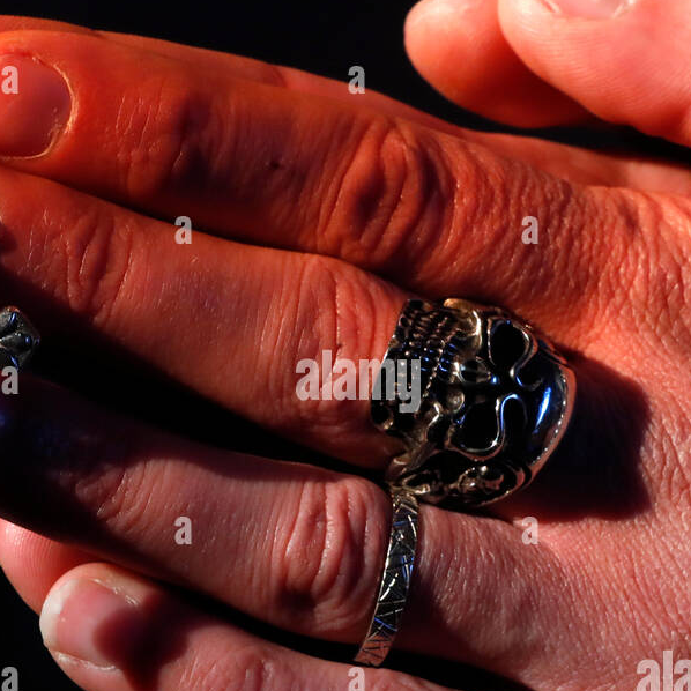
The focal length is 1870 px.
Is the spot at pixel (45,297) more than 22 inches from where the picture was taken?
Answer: no
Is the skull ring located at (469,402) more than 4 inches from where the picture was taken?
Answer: yes
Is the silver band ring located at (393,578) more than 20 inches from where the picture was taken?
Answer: no
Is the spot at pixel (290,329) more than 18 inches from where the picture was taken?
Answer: no
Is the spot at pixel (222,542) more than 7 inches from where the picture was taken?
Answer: yes
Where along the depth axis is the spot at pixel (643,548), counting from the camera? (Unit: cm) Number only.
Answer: 24.2
